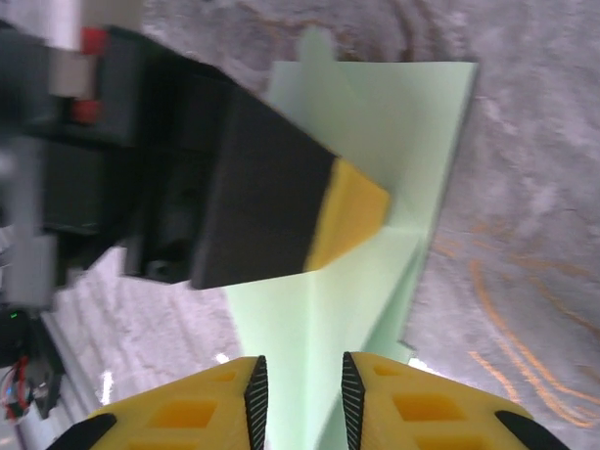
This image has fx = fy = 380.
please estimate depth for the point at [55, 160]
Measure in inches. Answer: 3.1 in
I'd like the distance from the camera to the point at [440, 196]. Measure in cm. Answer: 12.9 cm
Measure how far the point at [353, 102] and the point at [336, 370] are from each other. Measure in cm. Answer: 10.9 cm
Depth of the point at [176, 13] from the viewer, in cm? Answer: 23.4 cm
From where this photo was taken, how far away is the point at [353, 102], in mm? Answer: 152 mm
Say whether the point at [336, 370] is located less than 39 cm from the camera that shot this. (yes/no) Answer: yes
